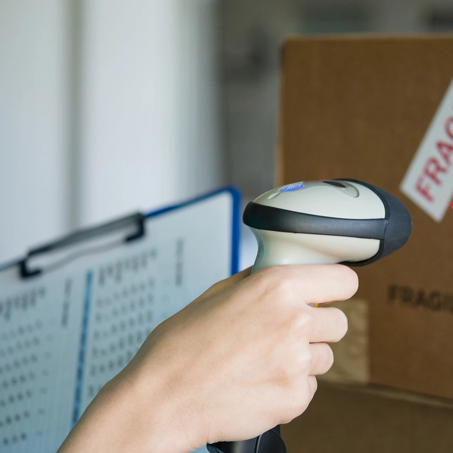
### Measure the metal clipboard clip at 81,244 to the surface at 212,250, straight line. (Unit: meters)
0.115 m or so.

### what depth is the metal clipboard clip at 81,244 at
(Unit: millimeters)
About 725 mm from the camera.

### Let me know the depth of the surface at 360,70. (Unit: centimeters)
That's 67.5 cm.

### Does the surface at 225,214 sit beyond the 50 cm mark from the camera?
yes

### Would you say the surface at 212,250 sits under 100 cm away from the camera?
yes

